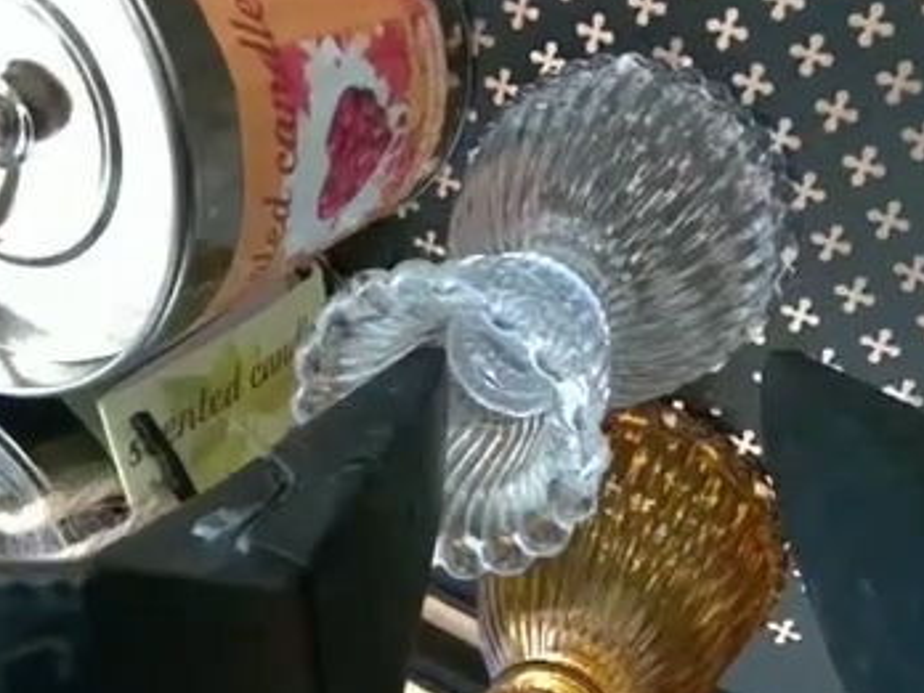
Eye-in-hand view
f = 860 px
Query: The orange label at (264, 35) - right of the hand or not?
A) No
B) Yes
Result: A)
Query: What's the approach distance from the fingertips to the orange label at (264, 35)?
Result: 20 mm
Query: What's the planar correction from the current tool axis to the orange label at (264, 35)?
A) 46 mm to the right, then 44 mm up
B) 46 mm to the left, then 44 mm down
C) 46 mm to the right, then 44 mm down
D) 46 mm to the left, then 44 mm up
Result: D)
